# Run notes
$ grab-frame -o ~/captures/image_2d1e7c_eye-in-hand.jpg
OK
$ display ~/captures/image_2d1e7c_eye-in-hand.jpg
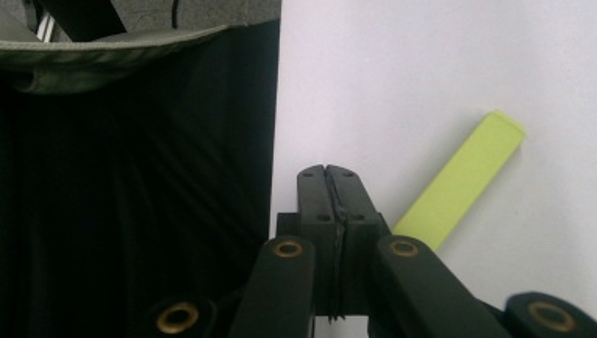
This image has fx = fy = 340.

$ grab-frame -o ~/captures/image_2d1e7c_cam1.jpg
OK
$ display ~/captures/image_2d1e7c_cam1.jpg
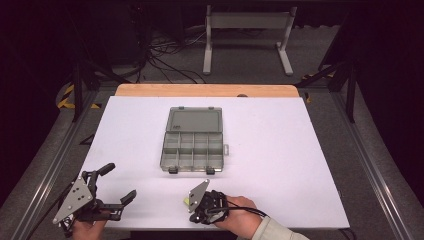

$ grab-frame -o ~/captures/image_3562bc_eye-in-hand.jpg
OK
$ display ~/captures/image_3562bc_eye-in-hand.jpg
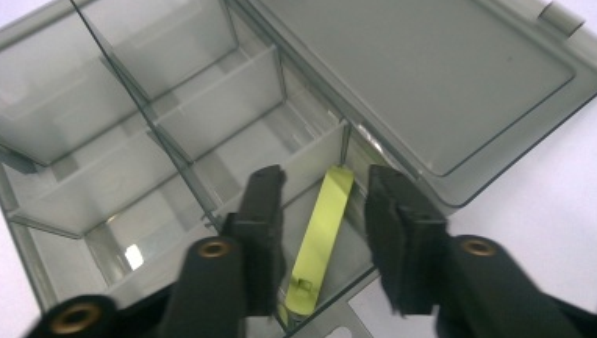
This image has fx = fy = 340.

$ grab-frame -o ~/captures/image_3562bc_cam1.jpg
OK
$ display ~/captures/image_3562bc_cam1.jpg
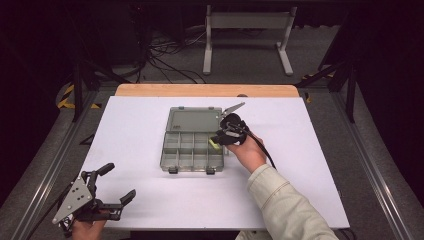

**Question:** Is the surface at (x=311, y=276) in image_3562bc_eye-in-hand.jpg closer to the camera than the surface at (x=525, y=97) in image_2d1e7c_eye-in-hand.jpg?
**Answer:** nope

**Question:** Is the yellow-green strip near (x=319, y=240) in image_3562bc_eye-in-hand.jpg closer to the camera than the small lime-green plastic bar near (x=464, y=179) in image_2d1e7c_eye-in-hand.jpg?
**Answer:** nope

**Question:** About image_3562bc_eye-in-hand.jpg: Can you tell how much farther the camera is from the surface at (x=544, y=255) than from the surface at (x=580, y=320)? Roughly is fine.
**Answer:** 9 centimeters

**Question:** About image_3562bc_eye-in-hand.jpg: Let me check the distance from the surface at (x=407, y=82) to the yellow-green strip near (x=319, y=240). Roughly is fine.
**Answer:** 10 centimeters

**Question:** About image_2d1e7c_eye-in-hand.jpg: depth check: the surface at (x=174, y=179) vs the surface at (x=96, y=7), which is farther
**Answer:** the surface at (x=96, y=7)

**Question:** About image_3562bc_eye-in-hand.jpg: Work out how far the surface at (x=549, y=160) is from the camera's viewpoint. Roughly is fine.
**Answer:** 16 centimeters

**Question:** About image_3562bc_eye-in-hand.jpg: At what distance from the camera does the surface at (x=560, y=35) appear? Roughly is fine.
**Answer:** 18 centimeters

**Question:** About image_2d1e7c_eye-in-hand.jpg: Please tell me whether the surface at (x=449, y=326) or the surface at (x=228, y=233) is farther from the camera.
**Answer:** the surface at (x=228, y=233)

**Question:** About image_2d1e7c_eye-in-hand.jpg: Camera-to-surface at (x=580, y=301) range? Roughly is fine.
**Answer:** 10 centimeters

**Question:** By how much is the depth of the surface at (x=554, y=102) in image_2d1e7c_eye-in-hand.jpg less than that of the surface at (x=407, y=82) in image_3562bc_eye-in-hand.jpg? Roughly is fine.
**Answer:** 6 centimeters

